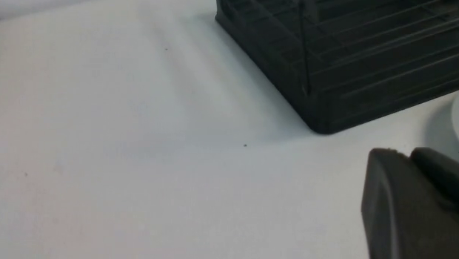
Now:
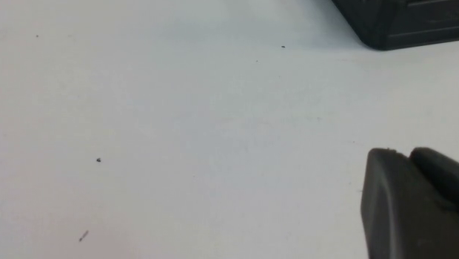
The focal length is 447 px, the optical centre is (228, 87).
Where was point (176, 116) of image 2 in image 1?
[160, 232]
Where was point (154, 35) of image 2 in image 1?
[130, 153]
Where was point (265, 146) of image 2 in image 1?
[241, 248]
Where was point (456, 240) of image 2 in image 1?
on the gripper
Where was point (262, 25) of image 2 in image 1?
[223, 126]
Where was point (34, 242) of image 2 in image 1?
out of view
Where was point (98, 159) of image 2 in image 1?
out of view
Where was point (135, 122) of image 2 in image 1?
[125, 245]
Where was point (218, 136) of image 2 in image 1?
[200, 245]
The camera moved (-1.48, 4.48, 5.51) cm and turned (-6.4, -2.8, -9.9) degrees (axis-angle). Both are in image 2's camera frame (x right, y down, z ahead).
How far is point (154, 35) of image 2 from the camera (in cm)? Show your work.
Match in image 1: (130, 153)
Lens distortion: small
Corrected for the turn = (130, 153) rotated by (6.4, 2.8, 9.9) degrees = (148, 87)
Parallax in y = 87 - 35 = 52 px
Pixels from centre = 87 - 87 = 0 px
Depth = (focal length * move down - pixels from centre * move ahead) / parallax = (447 * 4.48 - 0 * 5.51) / 52 = (2002.56 - 0) / 52 = 2002.56 / 52 = 38.5 cm
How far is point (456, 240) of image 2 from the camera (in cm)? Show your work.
Match in image 1: it moves with the camera, so can't triangulate
Depth: about 7.2 cm
